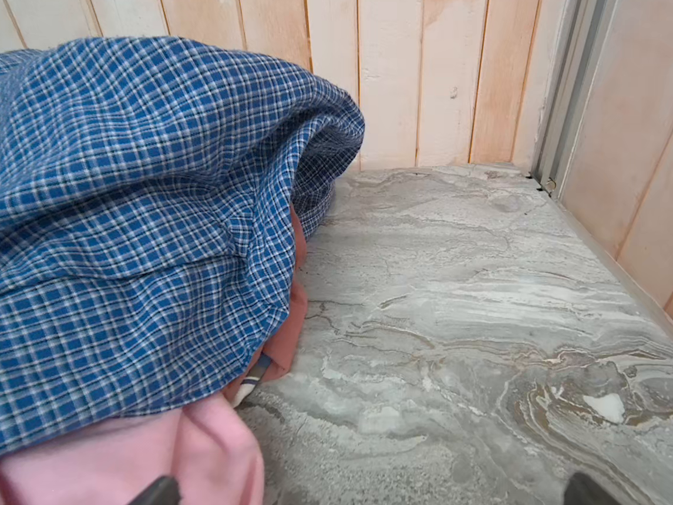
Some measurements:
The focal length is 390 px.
Prompt: Suppose the pink cloth near (50, 492) doesn't move. Would the gripper need to move left to come in line with it? (Y/N)
Response: Y

Prompt: in the picture, is the fabric near (66, 197) down or up relative to the pink cloth near (50, 492)?
Response: up

Prompt: Should the fabric near (66, 197) go left or right, in this view, to end up in line with the gripper?
Response: right

